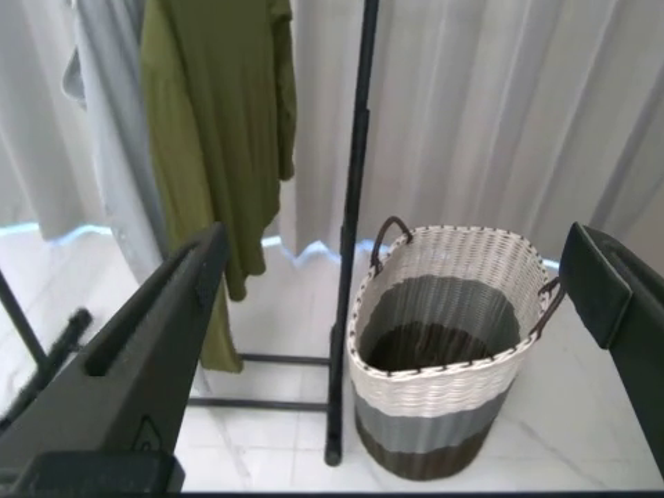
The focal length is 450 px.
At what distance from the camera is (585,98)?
1.290 metres

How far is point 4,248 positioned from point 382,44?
1.373 meters

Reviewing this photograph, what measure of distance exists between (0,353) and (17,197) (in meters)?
0.613

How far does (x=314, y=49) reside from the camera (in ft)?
4.031

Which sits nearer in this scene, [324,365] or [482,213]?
[324,365]

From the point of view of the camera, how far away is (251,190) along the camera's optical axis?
2.658 ft

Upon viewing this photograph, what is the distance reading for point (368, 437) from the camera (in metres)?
0.962

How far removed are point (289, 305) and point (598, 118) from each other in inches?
44.27

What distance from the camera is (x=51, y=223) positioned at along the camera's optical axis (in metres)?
1.579

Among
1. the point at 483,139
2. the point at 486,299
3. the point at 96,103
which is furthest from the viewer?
the point at 483,139

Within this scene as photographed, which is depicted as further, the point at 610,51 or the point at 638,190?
the point at 638,190

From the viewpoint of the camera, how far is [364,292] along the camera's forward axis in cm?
85.0

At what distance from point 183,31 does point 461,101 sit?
3.109 feet

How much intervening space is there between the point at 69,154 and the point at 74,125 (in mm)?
113

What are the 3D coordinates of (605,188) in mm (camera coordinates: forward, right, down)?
(1493, 949, -209)

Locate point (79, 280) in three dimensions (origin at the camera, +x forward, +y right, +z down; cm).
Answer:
(145.7, -79.1, 9.8)

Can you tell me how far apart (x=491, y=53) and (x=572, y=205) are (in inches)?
25.48

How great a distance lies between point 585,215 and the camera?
155.2cm

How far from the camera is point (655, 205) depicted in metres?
1.338

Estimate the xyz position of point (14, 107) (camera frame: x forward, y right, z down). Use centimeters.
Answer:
(136.6, -92.8, -41.6)

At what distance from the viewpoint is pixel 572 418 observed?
1.152 m

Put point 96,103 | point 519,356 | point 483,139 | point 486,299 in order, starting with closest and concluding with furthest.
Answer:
point 96,103
point 519,356
point 486,299
point 483,139

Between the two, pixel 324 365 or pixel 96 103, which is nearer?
pixel 96 103
